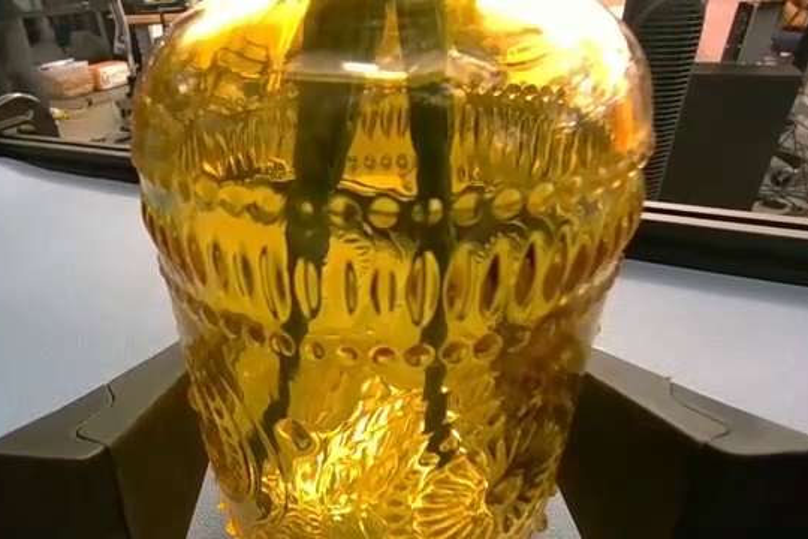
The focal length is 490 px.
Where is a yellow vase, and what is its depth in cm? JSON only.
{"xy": [391, 144], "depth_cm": 5.5}
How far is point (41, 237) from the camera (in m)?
0.245
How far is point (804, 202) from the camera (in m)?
2.013
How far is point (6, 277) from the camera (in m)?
0.213
